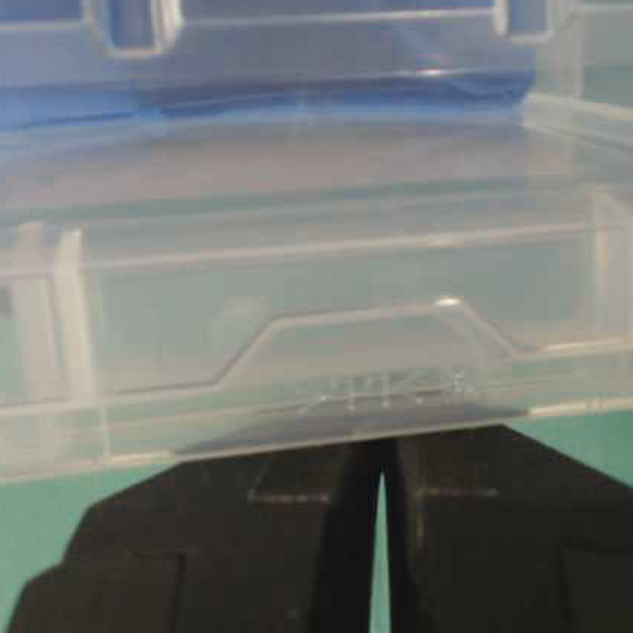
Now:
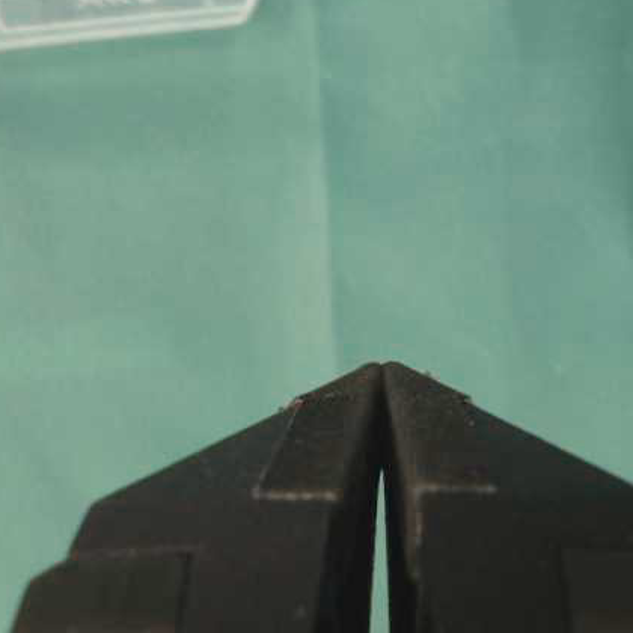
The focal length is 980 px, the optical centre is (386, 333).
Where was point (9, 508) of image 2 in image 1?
out of view
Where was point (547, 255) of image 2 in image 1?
out of view
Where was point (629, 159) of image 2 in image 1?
out of view
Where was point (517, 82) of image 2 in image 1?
out of view
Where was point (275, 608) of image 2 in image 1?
on the gripper
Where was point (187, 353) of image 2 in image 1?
out of view
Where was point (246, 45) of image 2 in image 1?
out of view
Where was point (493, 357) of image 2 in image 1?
out of view
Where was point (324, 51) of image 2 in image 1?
out of view
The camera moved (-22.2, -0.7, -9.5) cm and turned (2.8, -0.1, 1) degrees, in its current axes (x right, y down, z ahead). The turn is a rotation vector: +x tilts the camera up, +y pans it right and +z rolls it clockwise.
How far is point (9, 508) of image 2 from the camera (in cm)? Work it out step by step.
Same point in image 1: out of view, so can't triangulate
Estimated depth: about 32.0 cm
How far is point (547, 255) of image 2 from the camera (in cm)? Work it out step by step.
Same point in image 1: out of view, so can't triangulate
Estimated depth: about 34.4 cm
